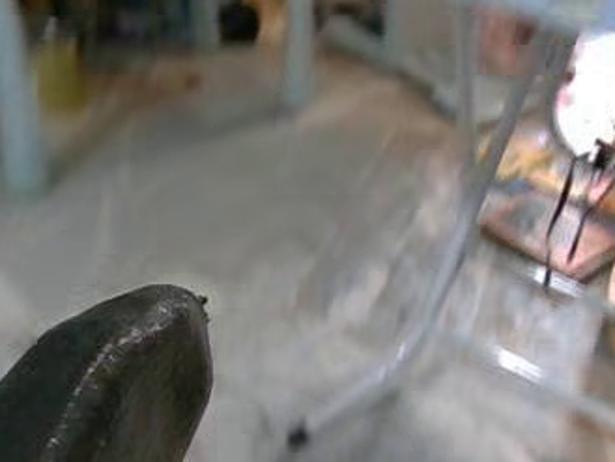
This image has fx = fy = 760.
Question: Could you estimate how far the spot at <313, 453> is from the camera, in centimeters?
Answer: From the lens, the spot at <313, 453> is about 100.8 centimeters away.

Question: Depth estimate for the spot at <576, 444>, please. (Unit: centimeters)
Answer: The distance from the camera to the spot at <576, 444> is 103.3 centimeters.

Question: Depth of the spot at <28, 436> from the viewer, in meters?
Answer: Seen from the camera, the spot at <28, 436> lies at a depth of 0.066 meters.

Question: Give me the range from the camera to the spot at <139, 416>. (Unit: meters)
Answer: Along the camera's viewing axis, the spot at <139, 416> is 0.078 meters out.

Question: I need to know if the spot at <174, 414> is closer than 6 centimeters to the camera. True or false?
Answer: False.

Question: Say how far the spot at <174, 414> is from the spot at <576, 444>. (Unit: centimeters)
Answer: A string stretched from the spot at <174, 414> to the spot at <576, 444> would measure 106.1 centimeters.

